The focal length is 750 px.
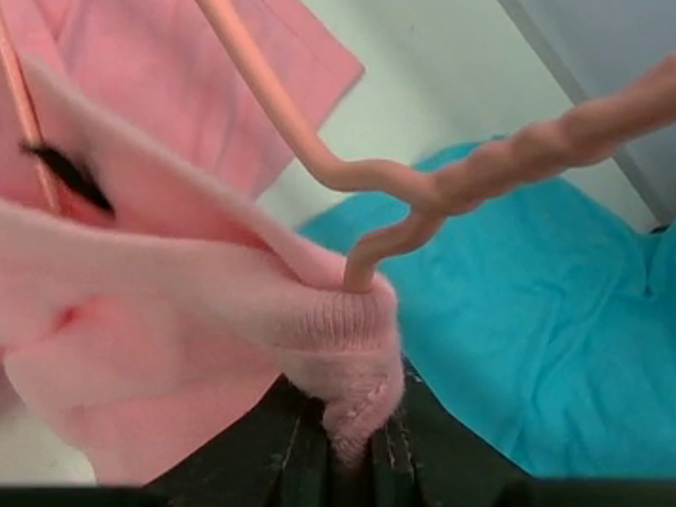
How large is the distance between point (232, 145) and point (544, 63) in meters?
0.30

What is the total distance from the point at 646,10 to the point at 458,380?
1.054ft

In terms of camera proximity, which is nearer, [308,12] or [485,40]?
[308,12]

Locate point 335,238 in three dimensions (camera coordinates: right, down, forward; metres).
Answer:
(-0.002, -0.010, 0.500)

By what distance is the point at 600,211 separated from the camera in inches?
24.10

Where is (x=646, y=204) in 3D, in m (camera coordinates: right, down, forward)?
(0.276, -0.044, 0.662)

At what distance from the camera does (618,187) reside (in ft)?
2.12

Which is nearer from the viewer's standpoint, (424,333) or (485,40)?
(424,333)

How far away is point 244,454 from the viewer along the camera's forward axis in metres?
0.09

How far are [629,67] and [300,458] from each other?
0.61m

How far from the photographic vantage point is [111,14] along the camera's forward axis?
1.475 ft

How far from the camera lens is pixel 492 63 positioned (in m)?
0.60

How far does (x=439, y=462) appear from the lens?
85mm

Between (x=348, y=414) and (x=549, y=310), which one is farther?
(x=549, y=310)

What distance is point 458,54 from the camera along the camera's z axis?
1.908ft

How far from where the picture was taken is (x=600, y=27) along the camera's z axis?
608 mm

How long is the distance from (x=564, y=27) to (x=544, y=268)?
0.21 metres

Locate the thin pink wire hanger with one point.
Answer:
(557, 145)
